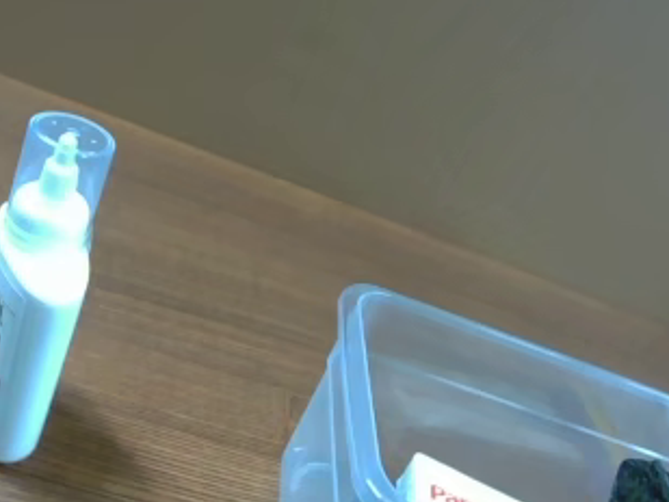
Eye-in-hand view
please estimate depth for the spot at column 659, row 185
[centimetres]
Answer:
Maybe 65.1 cm.
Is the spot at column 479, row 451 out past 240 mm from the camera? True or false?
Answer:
True
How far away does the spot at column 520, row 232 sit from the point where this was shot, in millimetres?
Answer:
Around 670 mm.
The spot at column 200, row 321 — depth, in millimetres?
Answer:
Close to 412 mm.
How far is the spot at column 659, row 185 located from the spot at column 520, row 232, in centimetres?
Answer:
roughly 12.6 cm
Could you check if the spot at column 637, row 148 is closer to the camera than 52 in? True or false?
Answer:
True
